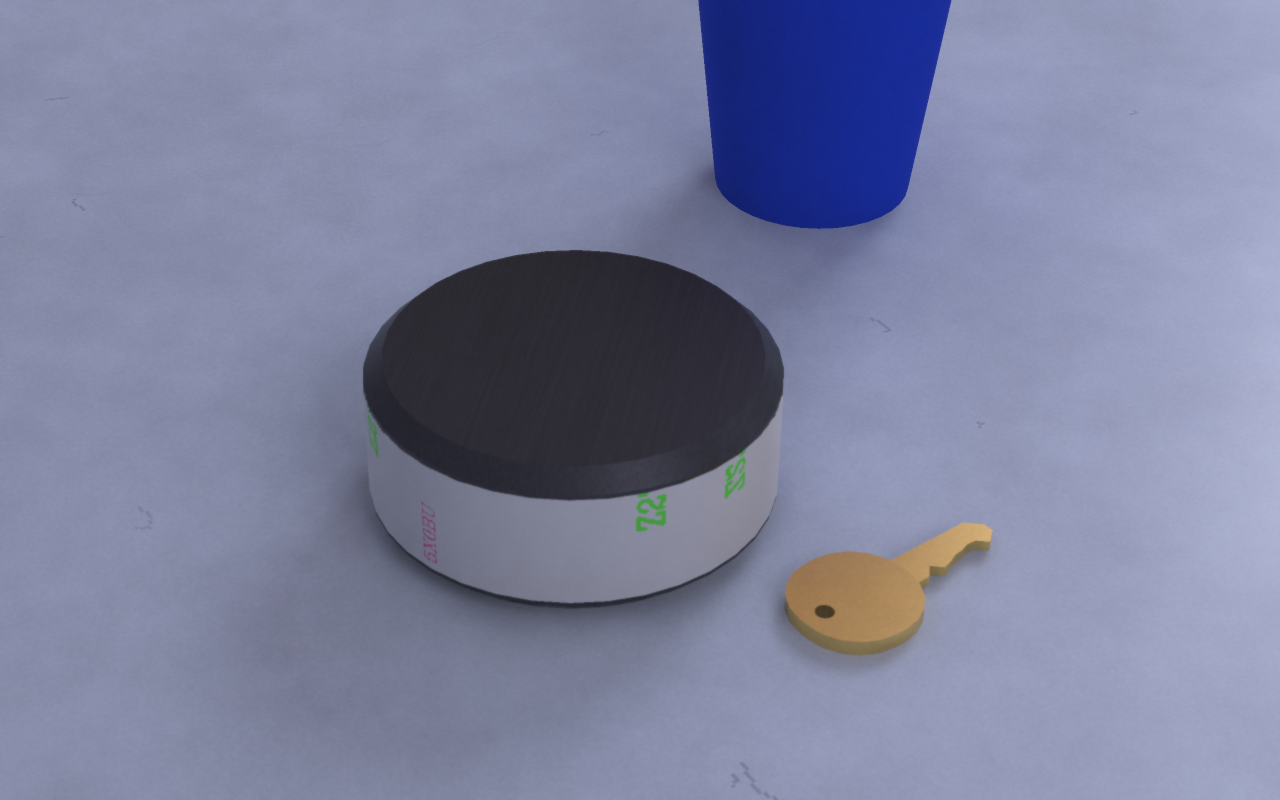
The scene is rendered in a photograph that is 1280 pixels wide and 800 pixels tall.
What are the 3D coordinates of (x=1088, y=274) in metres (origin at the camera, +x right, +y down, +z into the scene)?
(0.108, -0.030, 0.552)

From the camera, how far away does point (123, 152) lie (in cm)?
59.4

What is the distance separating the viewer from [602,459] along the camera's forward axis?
0.431 m

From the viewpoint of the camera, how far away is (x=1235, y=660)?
1.443 feet

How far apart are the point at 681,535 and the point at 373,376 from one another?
0.070 meters

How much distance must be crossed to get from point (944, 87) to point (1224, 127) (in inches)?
2.98

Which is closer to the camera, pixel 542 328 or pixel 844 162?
pixel 542 328

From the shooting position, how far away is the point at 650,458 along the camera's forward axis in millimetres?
432

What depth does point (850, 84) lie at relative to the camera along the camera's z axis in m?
0.540

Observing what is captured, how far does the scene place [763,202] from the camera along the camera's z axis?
567 mm

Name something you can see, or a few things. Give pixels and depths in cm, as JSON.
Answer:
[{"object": "key", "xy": [873, 592], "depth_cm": 44.9}]

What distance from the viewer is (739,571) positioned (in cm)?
45.9

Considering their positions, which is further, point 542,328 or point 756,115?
point 756,115

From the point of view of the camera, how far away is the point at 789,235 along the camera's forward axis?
1.854 ft

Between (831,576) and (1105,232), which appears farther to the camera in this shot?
(1105,232)

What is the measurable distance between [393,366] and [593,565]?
0.190 ft

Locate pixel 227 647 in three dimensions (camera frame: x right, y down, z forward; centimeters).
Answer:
(-7.9, 4.7, 43.9)

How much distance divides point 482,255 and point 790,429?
3.93 inches
